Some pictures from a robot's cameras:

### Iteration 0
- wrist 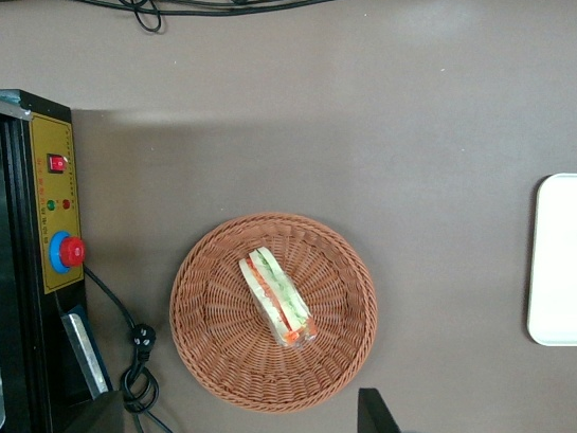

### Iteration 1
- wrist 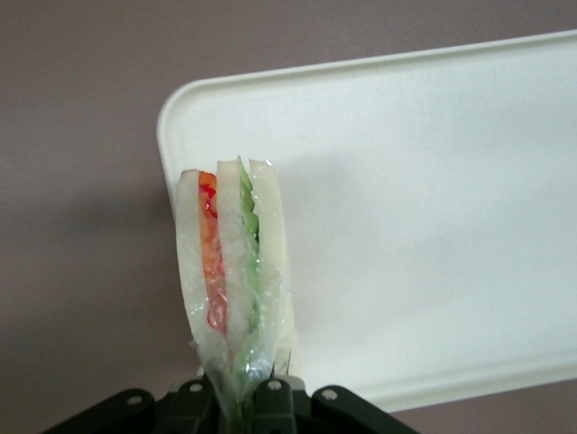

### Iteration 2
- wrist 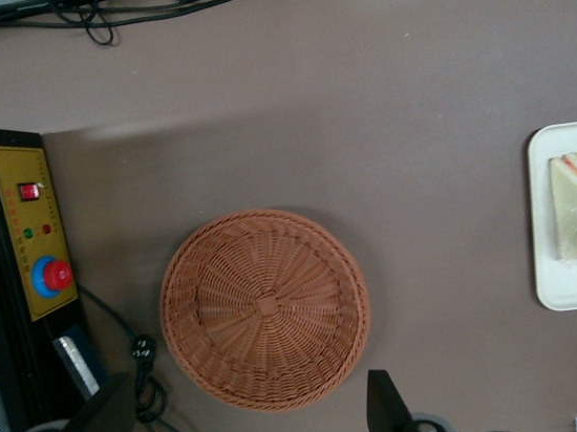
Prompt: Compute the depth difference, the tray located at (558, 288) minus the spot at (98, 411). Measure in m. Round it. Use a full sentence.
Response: In this image, the tray located at (558, 288) is behind the spot at (98, 411) by roughly 0.45 m.

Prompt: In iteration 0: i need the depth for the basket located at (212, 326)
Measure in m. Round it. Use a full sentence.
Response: Relative to the camera, the basket located at (212, 326) sits at a depth of 0.62 m.

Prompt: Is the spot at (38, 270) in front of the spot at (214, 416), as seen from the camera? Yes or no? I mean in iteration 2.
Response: Yes.

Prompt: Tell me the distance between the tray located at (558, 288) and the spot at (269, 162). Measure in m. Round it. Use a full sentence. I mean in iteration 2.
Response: The estimated distance from the spot at (269, 162) to the tray located at (558, 288) is 0.45 m.

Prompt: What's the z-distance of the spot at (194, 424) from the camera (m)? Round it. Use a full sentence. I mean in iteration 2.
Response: The distance between the lens and the spot at (194, 424) is 0.66 m.

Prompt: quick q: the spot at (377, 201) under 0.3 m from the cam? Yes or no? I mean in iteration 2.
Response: No.

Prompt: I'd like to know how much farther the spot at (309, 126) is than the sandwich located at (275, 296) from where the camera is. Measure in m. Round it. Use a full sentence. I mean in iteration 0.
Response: The additional distance from the camera to the spot at (309, 126), beyond the sandwich located at (275, 296), is 0.09 m.

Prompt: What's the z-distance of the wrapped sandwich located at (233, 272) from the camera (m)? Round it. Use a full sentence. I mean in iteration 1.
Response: The wrapped sandwich located at (233, 272) is at a depth of 0.13 m.

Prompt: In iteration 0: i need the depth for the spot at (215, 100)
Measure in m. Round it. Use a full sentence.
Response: The range from the camera to the spot at (215, 100) is 0.61 m.

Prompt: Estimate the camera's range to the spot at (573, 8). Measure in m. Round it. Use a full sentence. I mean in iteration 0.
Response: The range from the camera to the spot at (573, 8) is 0.59 m.

